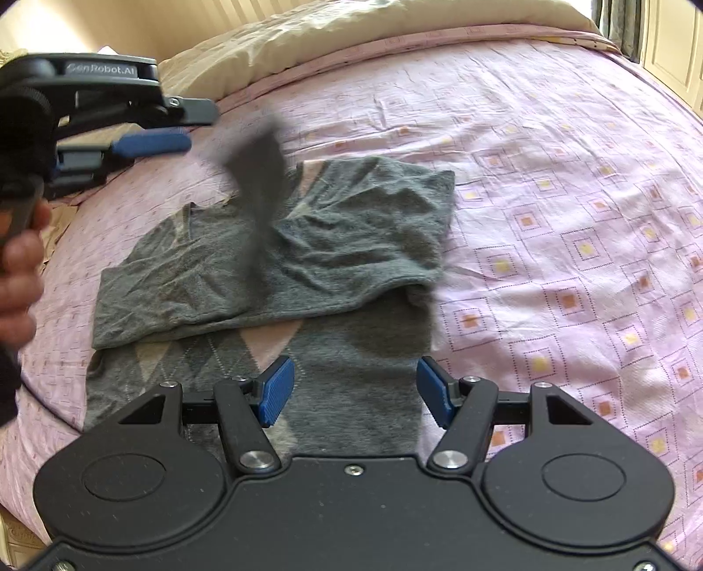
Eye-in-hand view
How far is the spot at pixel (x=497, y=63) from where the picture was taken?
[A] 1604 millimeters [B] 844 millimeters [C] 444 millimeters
[C] 444 millimeters
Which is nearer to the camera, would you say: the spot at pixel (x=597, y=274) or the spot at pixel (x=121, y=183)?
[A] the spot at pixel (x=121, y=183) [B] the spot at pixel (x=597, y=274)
[B] the spot at pixel (x=597, y=274)
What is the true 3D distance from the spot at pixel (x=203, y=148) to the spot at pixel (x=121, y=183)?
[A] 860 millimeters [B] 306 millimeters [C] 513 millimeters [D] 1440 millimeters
[B] 306 millimeters
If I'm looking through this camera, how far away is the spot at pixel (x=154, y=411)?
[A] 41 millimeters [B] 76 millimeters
[B] 76 millimeters
